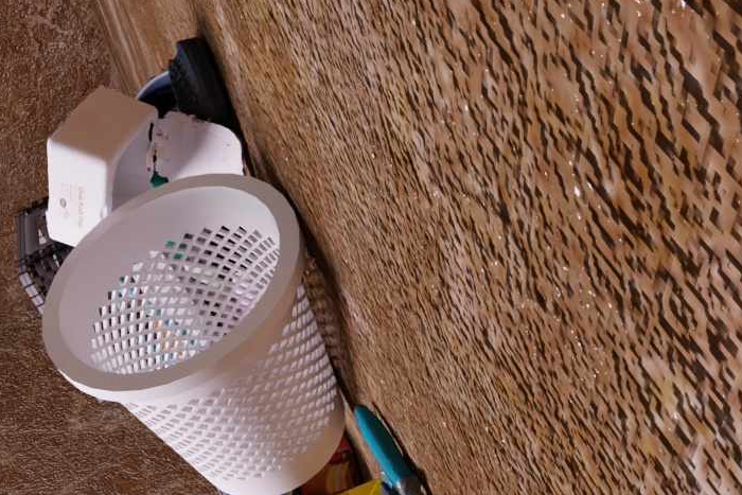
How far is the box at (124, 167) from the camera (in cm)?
78.8
